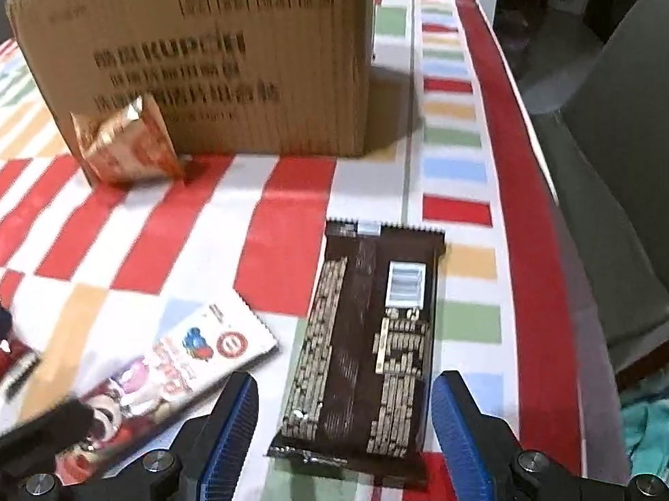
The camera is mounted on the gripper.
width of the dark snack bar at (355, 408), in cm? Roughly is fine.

5cm

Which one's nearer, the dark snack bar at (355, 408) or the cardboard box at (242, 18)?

the dark snack bar

